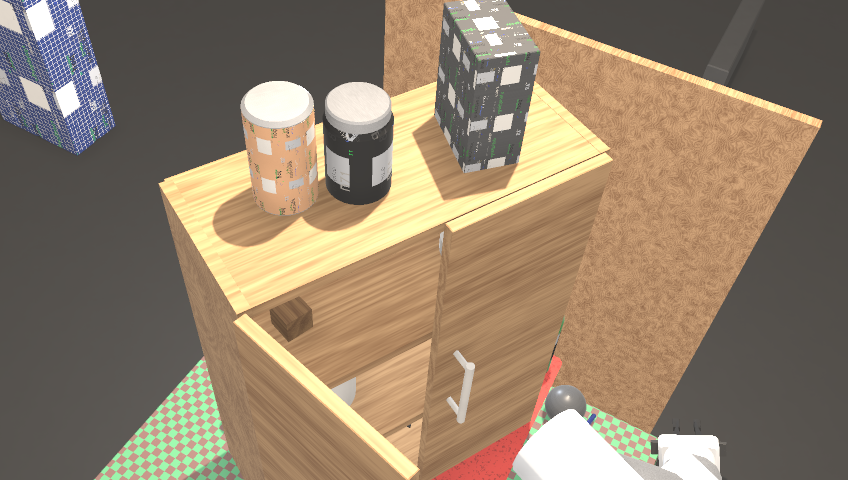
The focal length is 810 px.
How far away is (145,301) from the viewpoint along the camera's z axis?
91.14 inches

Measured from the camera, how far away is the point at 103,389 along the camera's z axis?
2123 millimetres

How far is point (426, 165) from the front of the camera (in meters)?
0.871

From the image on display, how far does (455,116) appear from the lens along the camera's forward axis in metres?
0.853

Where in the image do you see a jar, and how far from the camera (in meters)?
(358, 143), 0.756 meters

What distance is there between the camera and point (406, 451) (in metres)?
1.274

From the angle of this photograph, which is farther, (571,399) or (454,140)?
(571,399)

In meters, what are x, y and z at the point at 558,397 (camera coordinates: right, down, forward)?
(0.215, 0.252, 1.300)

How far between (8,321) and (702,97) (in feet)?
6.258

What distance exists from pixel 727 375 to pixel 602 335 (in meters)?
0.669

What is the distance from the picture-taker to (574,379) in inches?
77.03

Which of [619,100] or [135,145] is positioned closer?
[619,100]

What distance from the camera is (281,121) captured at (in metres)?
0.720

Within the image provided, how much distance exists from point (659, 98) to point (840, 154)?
1.932 m

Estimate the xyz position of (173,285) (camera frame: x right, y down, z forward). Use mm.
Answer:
(-727, 132, 2358)

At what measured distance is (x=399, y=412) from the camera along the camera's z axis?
1.103m

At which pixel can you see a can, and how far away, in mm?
[281,147], 738 mm

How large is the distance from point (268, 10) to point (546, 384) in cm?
239.7

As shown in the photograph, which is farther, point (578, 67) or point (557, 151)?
point (578, 67)
